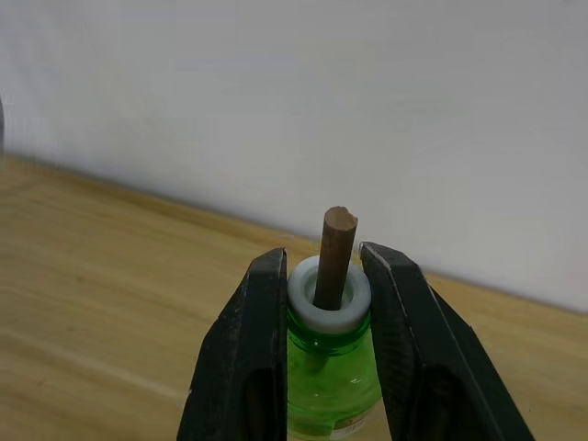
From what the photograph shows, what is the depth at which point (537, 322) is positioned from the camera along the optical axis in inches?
7.08

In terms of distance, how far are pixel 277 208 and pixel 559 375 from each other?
6.37 inches

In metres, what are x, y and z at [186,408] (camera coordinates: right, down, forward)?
(-0.017, 0.030, 0.057)

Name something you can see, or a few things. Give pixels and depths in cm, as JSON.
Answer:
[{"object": "green bottle", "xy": [328, 381], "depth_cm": 9.0}]

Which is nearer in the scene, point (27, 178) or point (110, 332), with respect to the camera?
point (110, 332)

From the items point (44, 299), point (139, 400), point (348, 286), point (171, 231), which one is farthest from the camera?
point (171, 231)

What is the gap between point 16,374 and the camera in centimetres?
14.4

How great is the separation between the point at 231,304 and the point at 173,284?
0.119 metres

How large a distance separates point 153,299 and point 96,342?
0.030 meters

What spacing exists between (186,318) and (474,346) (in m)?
0.136

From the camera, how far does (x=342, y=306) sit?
3.44 inches

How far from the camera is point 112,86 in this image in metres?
0.191

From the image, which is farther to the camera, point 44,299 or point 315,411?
point 44,299

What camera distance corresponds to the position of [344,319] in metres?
0.082

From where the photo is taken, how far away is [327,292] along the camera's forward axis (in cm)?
8.5

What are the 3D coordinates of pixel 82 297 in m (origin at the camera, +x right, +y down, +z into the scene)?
(-0.102, 0.037, 0.172)

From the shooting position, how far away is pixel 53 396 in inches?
5.48

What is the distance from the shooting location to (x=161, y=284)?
0.181 meters
